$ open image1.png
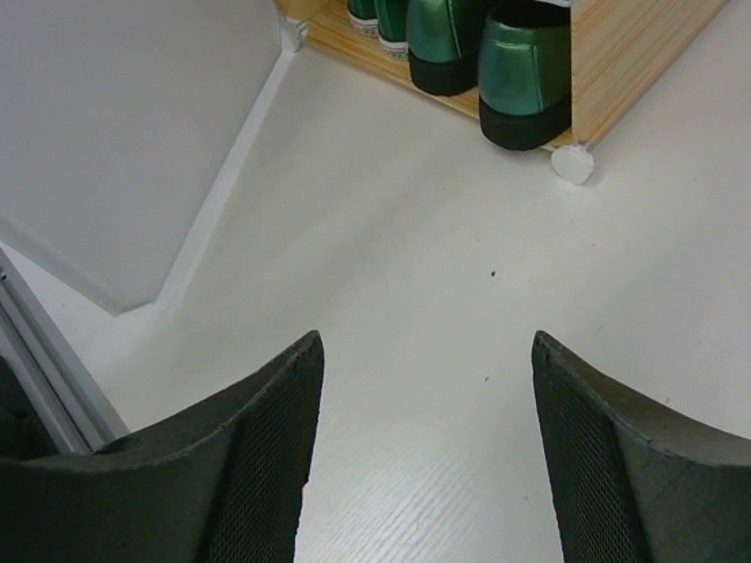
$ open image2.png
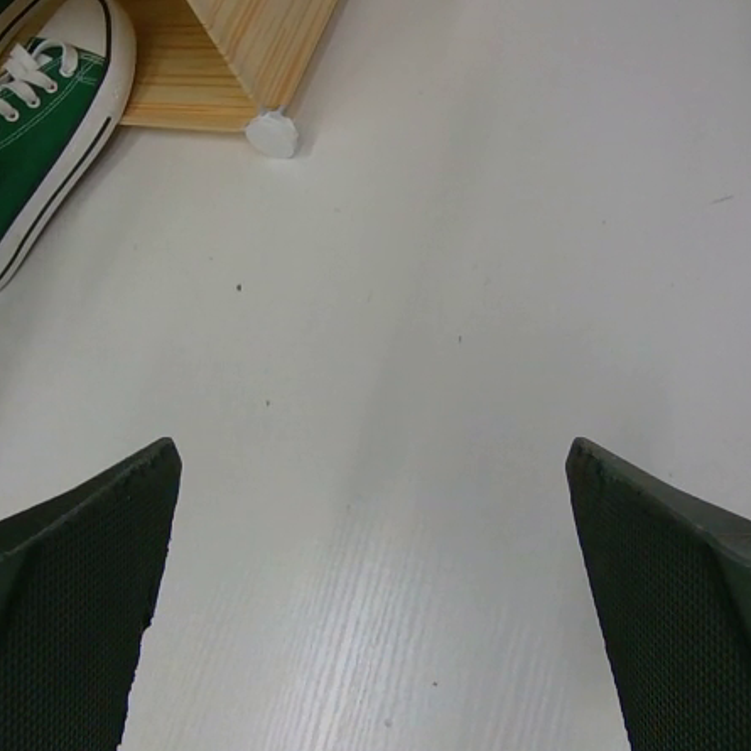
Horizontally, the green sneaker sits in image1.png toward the right.
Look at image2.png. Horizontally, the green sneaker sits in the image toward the left.
